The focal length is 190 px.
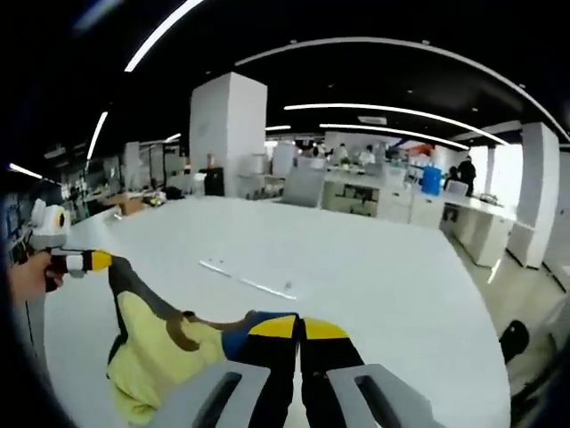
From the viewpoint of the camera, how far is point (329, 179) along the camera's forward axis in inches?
88.66

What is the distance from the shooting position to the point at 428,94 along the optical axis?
242.9 centimetres

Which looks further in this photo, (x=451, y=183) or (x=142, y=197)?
(x=451, y=183)

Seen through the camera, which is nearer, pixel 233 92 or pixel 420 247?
pixel 420 247

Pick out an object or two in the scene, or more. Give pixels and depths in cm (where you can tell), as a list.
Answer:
- thin template (248, 283): 39.4 cm
- garment (147, 343)
- white pillar (227, 134): 245.7 cm

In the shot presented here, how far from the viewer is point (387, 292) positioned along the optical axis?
35.5cm

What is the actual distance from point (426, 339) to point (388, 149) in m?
6.247

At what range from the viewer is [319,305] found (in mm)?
336

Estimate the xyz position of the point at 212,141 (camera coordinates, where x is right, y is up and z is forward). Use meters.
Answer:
(-1.317, 1.419, 2.587)

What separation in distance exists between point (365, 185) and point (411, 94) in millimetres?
3086

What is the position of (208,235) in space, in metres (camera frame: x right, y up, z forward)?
(-0.303, -0.021, 0.621)

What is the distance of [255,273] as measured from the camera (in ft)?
1.412

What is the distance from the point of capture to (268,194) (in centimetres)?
299.7

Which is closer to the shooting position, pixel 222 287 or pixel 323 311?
pixel 323 311

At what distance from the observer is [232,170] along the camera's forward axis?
272.4cm

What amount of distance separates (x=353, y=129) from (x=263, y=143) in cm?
390.1

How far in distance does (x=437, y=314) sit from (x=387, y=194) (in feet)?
6.228

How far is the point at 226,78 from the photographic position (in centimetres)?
213.3
